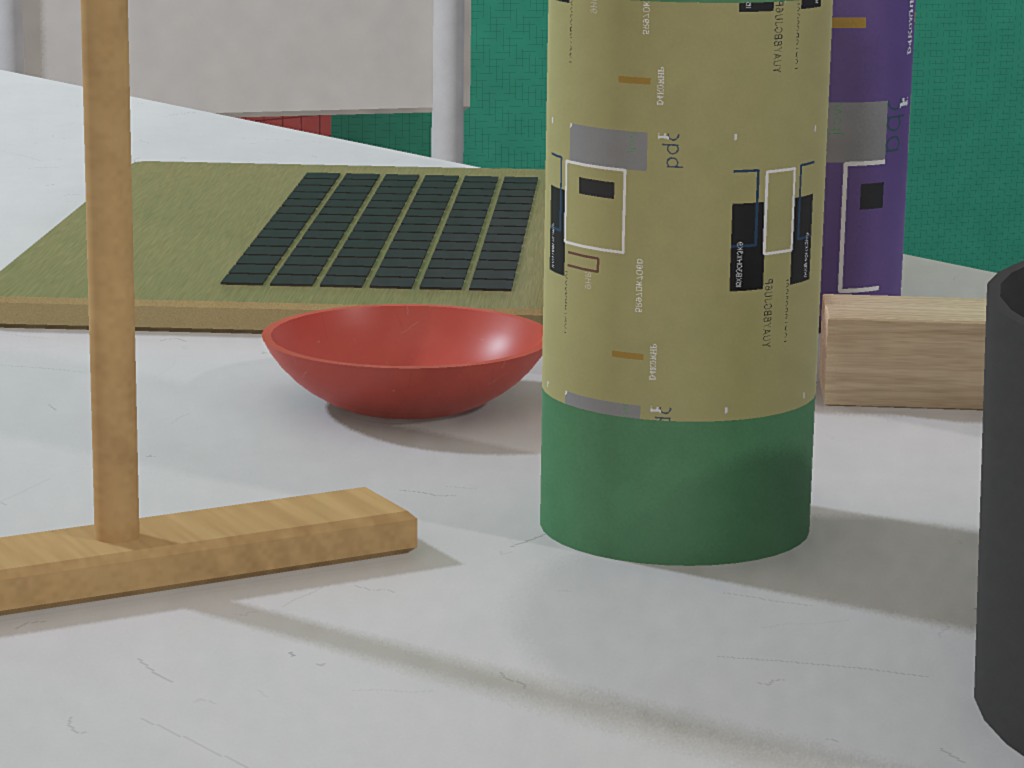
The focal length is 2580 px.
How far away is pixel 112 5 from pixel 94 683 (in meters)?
0.166

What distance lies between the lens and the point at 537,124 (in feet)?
13.576

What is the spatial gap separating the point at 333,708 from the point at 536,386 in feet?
1.018

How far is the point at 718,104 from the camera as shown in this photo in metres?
0.661

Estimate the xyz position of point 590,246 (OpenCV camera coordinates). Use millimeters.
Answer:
(21, -36, 680)

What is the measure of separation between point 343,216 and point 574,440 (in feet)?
1.457

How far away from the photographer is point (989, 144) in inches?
172.18

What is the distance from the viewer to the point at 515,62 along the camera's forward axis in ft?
13.463

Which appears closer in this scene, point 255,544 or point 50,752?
point 50,752

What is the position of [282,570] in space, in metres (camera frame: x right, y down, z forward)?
(-0.061, 0.049, 0.679)

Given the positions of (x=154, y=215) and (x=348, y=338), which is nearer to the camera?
(x=348, y=338)

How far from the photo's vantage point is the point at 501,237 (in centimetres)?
107.9

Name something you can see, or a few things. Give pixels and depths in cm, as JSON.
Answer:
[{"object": "bowl", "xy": [405, 346], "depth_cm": 89.1}]

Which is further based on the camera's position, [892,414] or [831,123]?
[831,123]

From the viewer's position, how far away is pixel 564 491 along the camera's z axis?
703mm

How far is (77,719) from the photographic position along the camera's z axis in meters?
0.576

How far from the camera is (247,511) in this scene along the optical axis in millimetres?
692
